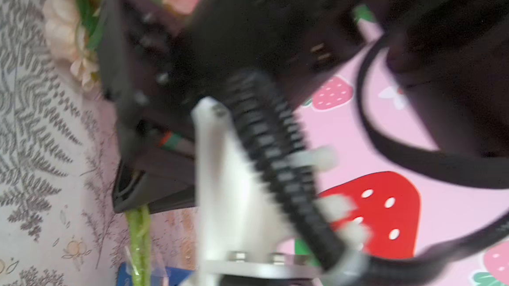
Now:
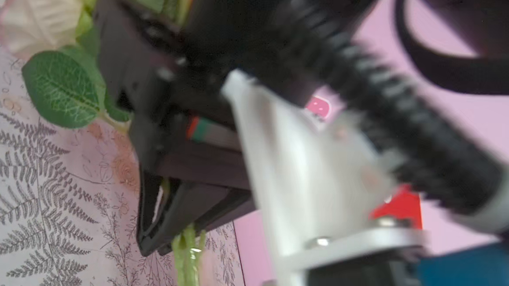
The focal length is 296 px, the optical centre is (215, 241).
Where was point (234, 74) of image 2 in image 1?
moved
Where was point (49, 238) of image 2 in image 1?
[19, 145]
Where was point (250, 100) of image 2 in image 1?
moved
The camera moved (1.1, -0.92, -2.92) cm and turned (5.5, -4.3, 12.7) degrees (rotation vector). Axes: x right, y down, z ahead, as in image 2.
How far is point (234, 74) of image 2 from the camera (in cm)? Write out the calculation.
Match in image 1: it moved, so can't triangulate
Depth by eye ≈ 9.6 cm
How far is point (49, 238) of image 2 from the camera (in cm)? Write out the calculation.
Match in image 1: (19, 145)
Lens distortion: small, but non-square pixels can throw off triangulation
Depth by eye ≈ 23.5 cm
